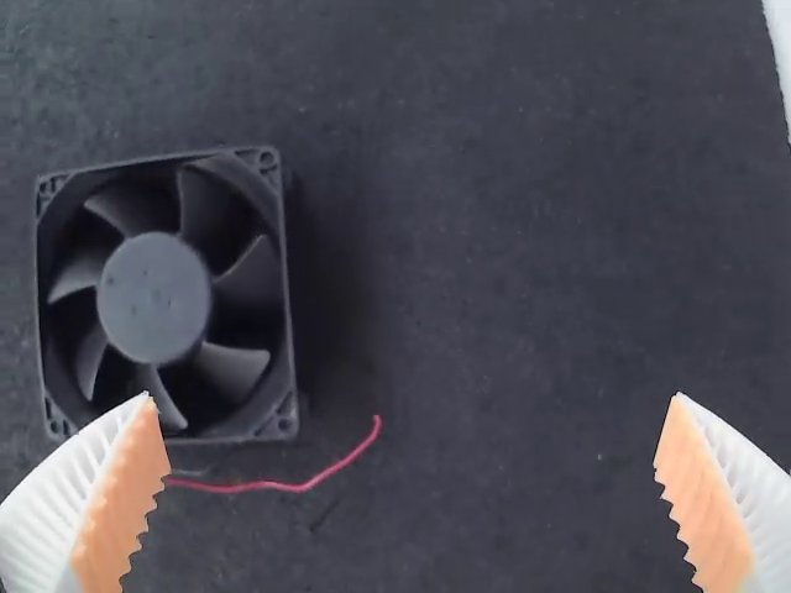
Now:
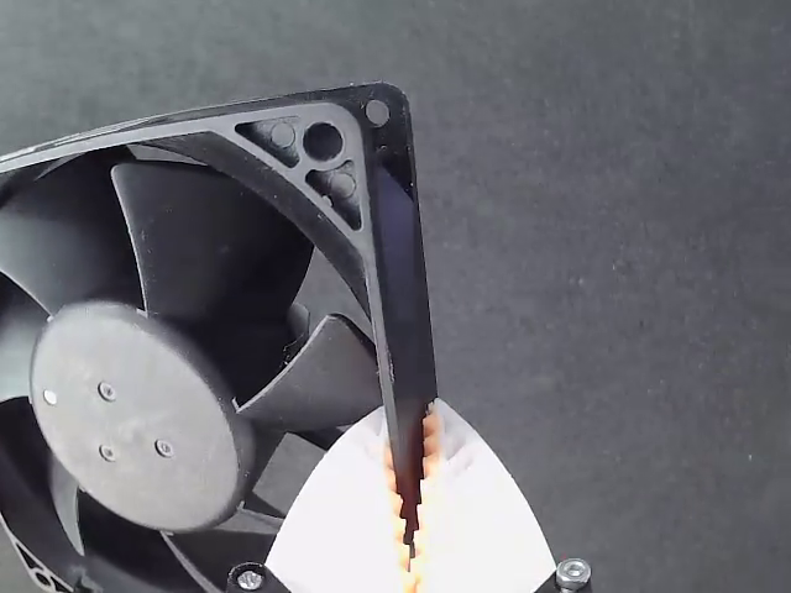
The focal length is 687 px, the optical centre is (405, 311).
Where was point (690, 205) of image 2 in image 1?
[507, 170]
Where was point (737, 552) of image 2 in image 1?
[593, 565]
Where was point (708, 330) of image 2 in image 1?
[533, 307]
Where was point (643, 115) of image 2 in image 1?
[454, 77]
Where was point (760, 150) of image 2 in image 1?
[590, 112]
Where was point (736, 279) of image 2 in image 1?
[563, 250]
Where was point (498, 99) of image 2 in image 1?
[298, 64]
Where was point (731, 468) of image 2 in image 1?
[574, 467]
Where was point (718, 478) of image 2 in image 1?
[559, 479]
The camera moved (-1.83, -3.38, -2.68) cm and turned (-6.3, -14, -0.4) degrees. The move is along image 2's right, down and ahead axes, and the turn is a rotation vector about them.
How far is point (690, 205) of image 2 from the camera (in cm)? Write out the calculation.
Same point in image 1: (507, 170)
Lens distortion: too large to triangulate
Depth by eye: about 24.3 cm
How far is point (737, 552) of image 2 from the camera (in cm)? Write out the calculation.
Same point in image 1: (593, 565)
Lens distortion: too large to triangulate
Depth by eye: about 25.4 cm
